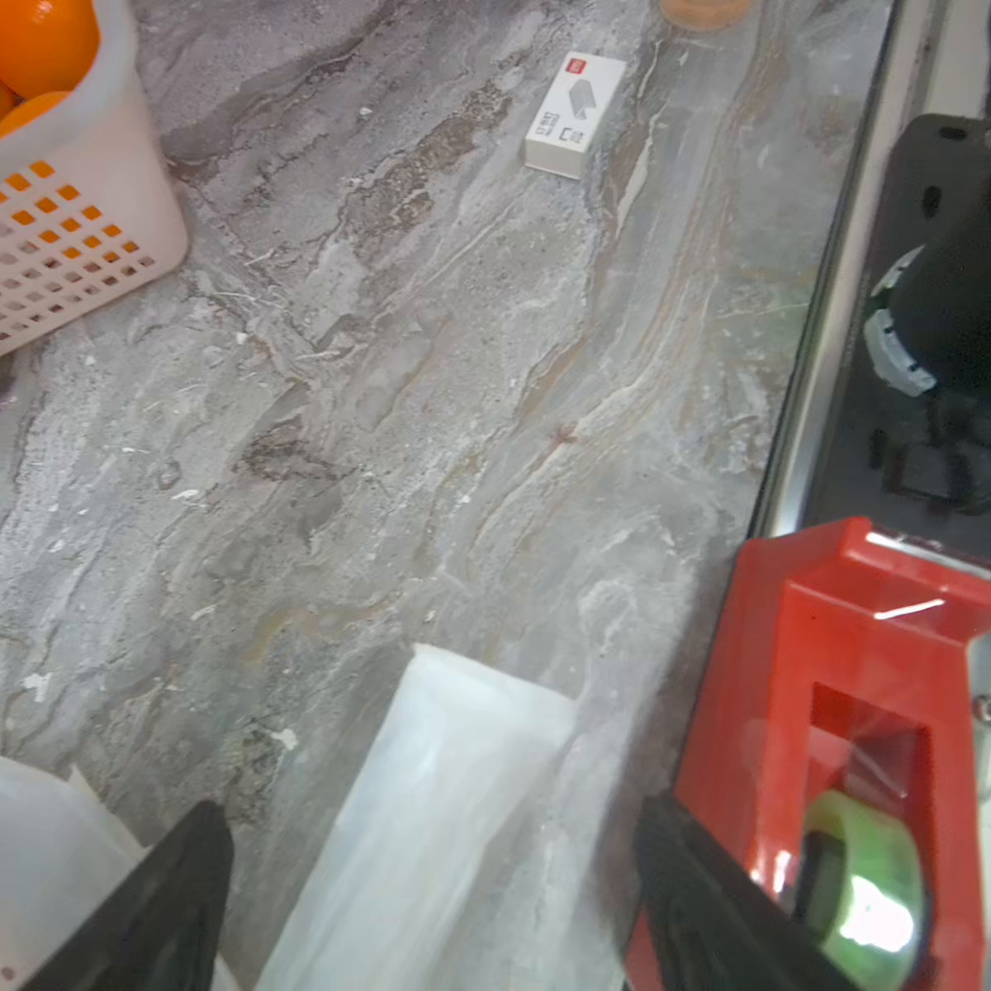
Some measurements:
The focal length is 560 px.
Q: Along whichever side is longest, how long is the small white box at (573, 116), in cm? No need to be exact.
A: around 6 cm
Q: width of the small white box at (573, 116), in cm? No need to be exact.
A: around 3 cm
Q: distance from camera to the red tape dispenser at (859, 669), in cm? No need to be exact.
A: around 16 cm
